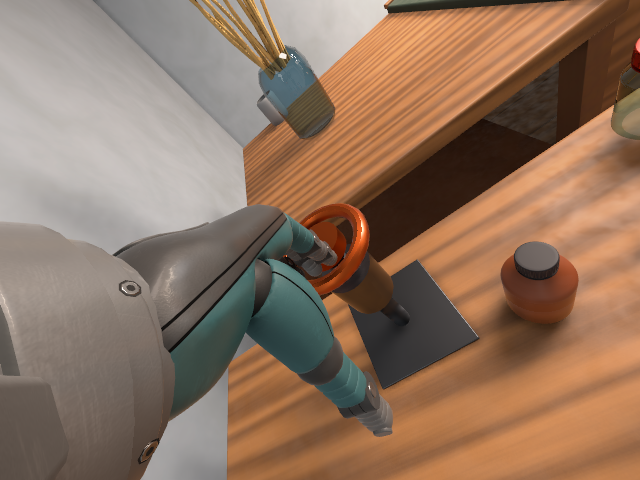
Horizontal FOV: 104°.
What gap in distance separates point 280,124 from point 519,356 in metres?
1.369

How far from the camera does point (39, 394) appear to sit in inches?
1.05

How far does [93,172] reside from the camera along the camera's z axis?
1091 mm

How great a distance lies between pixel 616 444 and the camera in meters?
0.244

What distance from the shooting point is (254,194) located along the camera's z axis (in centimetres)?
106.2

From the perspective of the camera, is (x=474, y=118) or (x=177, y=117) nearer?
(x=474, y=118)

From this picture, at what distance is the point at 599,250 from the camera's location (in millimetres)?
327

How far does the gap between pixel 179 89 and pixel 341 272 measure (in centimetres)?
330.8

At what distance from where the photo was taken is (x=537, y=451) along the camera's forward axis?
0.885 ft

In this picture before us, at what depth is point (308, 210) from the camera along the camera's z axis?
0.764m

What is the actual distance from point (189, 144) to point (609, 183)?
7.723ft

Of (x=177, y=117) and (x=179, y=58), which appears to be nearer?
(x=177, y=117)

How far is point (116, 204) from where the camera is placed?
1.087m

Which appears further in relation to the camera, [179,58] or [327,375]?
[179,58]

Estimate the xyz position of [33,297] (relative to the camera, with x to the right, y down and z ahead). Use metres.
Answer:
(-0.039, 0.008, 0.034)

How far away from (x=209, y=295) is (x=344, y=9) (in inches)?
143.21

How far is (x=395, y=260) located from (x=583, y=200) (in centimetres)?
28.5

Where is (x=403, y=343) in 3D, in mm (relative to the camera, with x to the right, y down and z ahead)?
(133, 164, 400)

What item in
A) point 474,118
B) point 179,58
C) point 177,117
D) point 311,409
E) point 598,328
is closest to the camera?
point 598,328

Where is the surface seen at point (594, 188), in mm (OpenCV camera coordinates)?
(399, -75, 366)

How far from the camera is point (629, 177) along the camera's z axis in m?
0.349

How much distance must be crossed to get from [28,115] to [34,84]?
256mm

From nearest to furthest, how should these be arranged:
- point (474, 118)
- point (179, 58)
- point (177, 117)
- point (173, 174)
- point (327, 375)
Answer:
point (327, 375)
point (474, 118)
point (173, 174)
point (177, 117)
point (179, 58)
